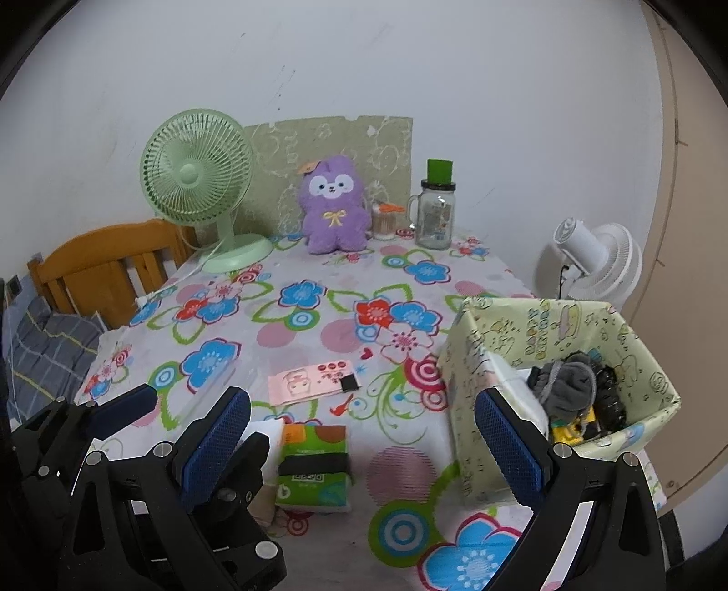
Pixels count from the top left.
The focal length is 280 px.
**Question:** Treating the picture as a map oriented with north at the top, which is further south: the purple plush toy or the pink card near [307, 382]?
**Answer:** the pink card

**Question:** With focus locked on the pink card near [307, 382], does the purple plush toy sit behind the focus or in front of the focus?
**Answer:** behind the focus

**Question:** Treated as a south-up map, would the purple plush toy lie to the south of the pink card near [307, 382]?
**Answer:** yes

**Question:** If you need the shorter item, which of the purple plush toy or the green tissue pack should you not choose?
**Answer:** the purple plush toy

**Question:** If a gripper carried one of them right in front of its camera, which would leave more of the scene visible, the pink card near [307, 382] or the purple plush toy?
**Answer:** the pink card

